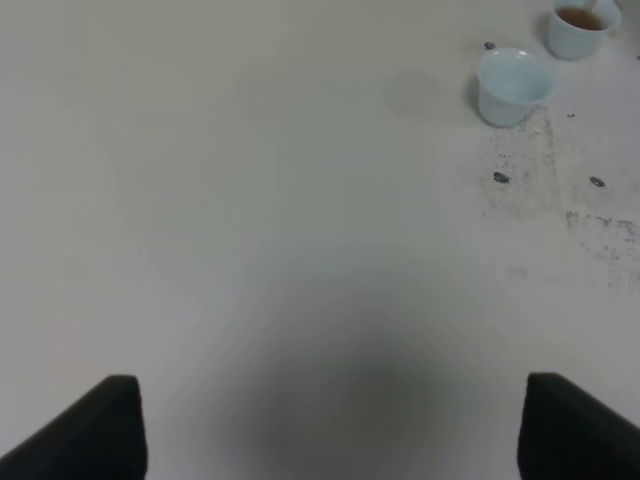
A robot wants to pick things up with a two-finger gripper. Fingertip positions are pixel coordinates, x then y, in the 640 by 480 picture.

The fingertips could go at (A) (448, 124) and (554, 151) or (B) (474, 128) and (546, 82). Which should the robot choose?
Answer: B

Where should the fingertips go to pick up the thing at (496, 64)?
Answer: [[456, 82], [557, 119]]

